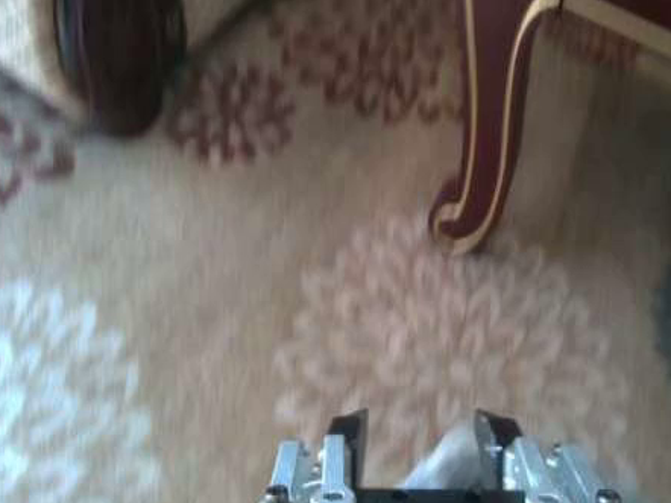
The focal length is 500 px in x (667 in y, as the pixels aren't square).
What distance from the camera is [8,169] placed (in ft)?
2.488

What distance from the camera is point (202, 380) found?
23.72 inches

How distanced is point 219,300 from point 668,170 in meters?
0.818

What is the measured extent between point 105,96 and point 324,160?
31.6 centimetres

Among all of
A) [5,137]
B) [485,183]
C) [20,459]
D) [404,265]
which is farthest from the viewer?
[5,137]

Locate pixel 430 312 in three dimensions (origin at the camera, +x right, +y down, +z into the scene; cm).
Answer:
(13.2, 6.3, 67.4)

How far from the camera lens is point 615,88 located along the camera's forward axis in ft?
3.246

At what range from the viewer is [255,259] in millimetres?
705

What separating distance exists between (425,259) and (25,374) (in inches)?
19.84

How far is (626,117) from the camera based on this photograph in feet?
3.077

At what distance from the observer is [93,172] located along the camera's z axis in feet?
2.525

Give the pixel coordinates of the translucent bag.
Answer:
(442, 465)

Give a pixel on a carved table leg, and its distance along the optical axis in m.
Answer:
(491, 98), 0.583 m

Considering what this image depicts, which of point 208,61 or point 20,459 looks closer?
point 20,459

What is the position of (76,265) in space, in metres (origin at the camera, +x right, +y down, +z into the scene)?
(-0.328, 0.014, 0.678)

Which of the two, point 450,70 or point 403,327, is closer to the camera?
point 403,327

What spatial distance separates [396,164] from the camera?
83.3cm

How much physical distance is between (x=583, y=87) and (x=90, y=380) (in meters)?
0.955

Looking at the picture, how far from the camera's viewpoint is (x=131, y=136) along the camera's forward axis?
80.9 centimetres
